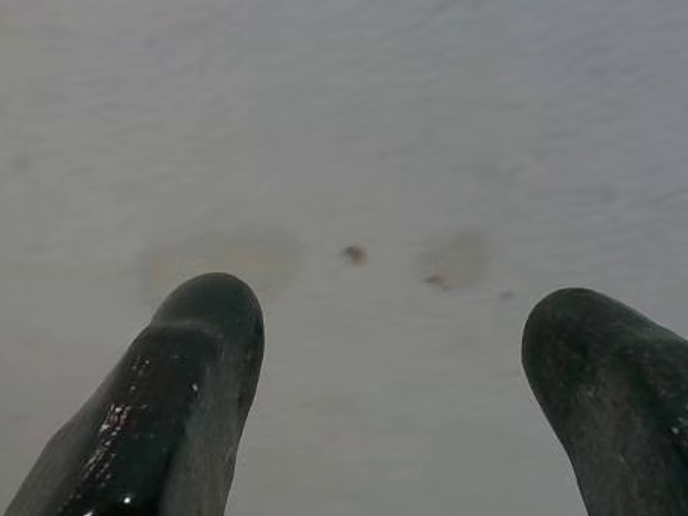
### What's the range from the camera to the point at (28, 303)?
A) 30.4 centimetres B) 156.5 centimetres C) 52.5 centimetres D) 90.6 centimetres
A

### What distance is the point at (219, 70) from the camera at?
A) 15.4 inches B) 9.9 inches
B

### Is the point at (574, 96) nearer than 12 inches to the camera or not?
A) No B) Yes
B

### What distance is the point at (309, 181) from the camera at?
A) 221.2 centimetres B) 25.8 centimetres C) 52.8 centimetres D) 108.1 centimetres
B

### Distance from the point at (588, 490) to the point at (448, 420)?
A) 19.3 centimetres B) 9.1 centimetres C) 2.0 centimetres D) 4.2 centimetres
A

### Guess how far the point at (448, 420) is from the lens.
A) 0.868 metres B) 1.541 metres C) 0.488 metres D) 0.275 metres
D

